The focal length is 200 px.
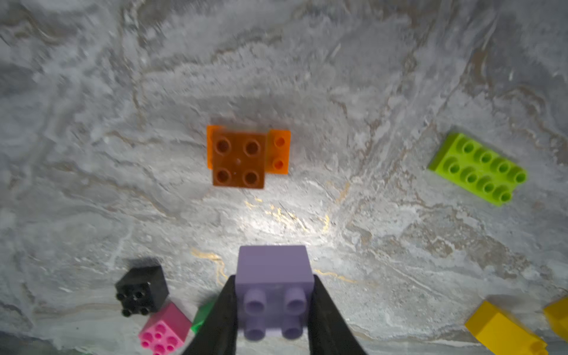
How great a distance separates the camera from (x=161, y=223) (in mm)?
177

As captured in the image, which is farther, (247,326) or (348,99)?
(348,99)

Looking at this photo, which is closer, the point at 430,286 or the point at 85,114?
the point at 85,114

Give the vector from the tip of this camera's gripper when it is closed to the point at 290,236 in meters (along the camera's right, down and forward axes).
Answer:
(0.013, 0.002, 0.084)

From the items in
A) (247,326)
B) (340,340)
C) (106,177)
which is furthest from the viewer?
(106,177)

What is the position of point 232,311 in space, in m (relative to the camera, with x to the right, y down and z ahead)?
(-0.016, 0.048, 0.075)

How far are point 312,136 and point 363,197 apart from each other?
66 millimetres

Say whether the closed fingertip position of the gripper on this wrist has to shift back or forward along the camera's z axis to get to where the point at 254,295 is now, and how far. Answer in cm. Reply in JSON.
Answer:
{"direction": "back", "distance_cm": 1.7}

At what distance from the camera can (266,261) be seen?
9.0 centimetres

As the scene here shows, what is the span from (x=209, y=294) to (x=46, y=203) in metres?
0.16

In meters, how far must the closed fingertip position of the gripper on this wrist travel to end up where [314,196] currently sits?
0.09

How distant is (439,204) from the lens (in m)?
0.17

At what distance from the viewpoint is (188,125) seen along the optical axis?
158 mm

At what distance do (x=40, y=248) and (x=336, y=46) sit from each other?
0.998 feet

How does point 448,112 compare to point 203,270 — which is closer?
point 448,112

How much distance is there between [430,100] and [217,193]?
183 millimetres

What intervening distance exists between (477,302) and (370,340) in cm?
10.8

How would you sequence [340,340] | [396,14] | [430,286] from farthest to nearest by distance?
[430,286] → [396,14] → [340,340]

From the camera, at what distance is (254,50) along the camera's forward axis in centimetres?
14.6

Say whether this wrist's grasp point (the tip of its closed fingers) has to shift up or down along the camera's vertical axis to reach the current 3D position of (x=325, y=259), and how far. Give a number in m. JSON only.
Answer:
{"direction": "down", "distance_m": 0.024}

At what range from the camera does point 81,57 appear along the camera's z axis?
14.8 centimetres

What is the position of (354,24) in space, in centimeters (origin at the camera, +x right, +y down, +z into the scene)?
(5.7, -9.9, 14.2)

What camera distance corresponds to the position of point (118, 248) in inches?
7.21

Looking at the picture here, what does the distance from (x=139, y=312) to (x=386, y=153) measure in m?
0.25

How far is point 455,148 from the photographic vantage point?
0.495ft

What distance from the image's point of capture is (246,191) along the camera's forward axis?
17.0 centimetres

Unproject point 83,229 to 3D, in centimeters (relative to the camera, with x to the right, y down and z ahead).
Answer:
(-17.3, 4.7, 17.9)
